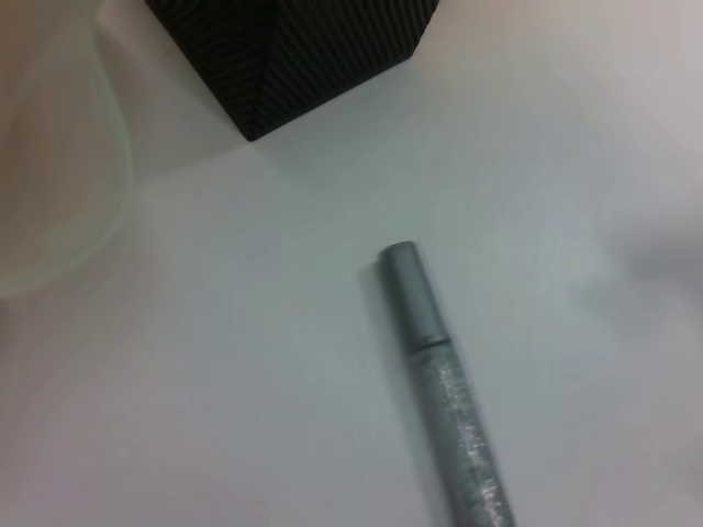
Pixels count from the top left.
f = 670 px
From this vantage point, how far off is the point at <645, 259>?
23.6 cm.
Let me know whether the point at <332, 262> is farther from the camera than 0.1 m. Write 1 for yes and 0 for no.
1
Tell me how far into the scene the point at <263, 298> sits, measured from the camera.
20.0 cm.
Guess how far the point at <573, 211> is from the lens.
23.6 cm.
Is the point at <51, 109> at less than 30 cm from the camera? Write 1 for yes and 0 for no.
1
